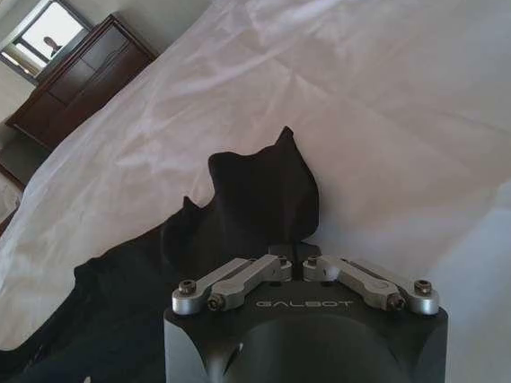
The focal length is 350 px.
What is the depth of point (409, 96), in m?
0.247
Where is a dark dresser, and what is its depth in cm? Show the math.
Location: (110, 56)
Edge pixels: (25, 133), (133, 35)
Apparent span = √((133 - 25)² + (133 - 35)²) = 146 px
Physical span ≈ 113.9 cm
Depth = focal length · physical span / apparent span = 350 · 113.9 / 146 = 273.0 cm
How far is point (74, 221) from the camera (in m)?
0.620
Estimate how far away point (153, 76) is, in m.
1.056
